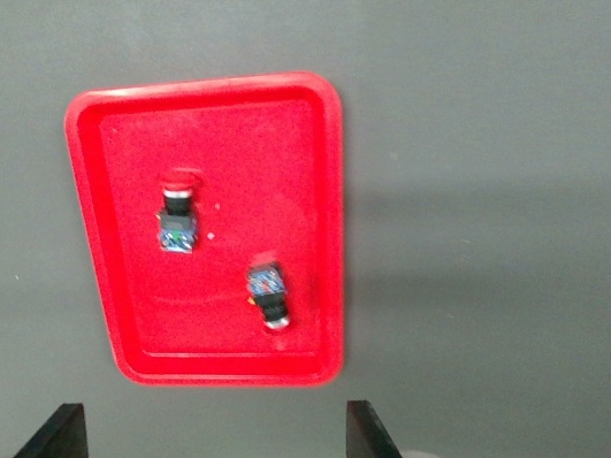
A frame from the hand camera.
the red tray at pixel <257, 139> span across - 26.7 centimetres.
